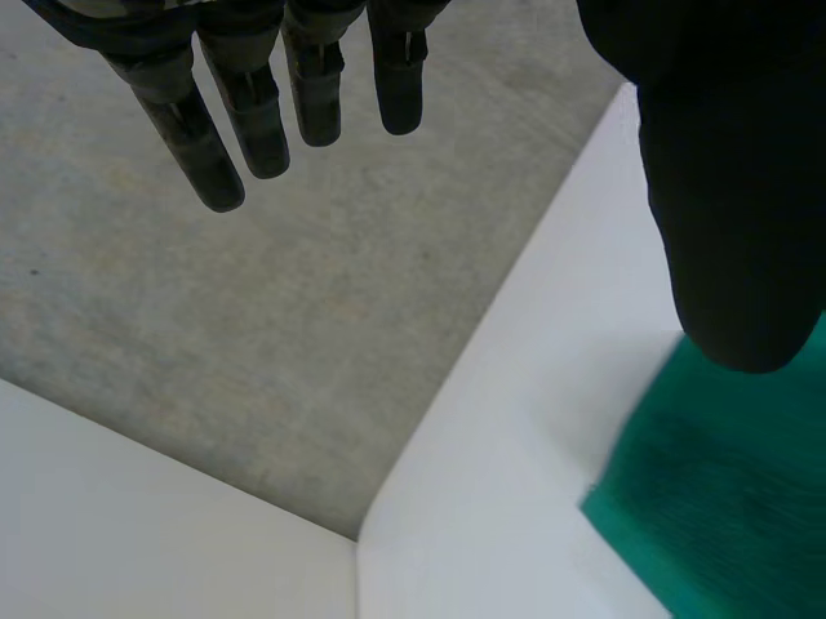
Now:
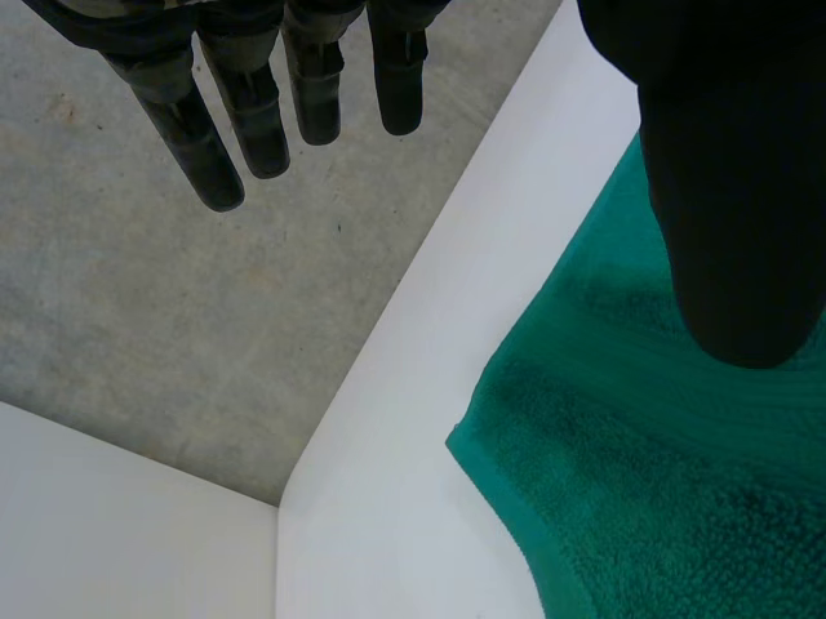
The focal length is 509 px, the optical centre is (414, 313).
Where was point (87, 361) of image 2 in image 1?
[177, 387]
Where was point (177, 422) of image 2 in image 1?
[259, 450]
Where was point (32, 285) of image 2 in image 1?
[131, 312]
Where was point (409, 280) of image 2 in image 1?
[498, 311]
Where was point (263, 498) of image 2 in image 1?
[340, 531]
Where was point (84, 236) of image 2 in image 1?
[179, 265]
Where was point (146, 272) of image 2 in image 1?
[235, 301]
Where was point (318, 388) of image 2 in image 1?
[399, 420]
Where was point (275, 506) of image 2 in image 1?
[353, 539]
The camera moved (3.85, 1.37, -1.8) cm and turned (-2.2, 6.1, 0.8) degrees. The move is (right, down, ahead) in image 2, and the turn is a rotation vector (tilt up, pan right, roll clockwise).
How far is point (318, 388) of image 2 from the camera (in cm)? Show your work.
In image 1: (399, 420)
Lens distortion: small
With the camera's turn undone = (399, 420) rotated by (2.2, -6.1, -0.8) degrees = (346, 401)
Disparity in x = 346 - 318 = 28 px
Pixels from centre = 346 - 414 = -68 px
Depth = (focal length * move right - pixels from centre * move ahead) / disparity = (509 * 3.85 - (-68) * (-1.8)) / 28 = (1959.65 - 122.4) / 28 = 1837.25 / 28 = 65.6 cm
